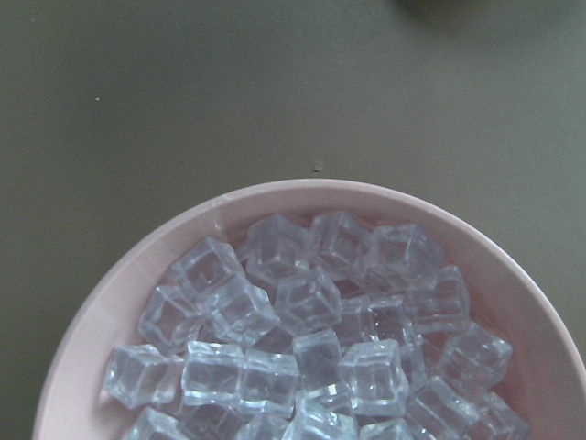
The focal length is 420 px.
Checking the surface at (38, 394) against the surface at (444, 331), the farther from the camera turns out to be the surface at (38, 394).
From the viewpoint of this photo, the surface at (209, 38) is 26.6 cm away.
The distance between the lens and the surface at (149, 384) is 18.4 cm.
